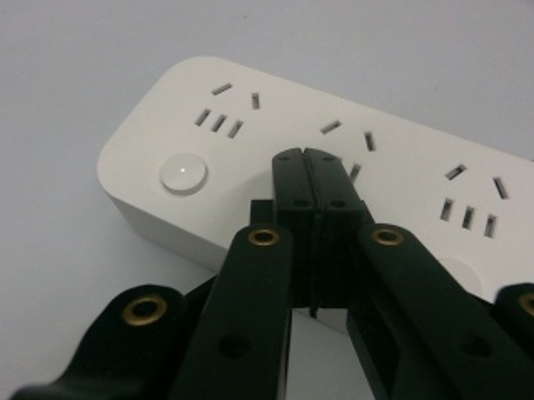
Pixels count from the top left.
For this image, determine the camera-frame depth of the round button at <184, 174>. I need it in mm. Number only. 116
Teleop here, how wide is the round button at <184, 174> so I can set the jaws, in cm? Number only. 1.5
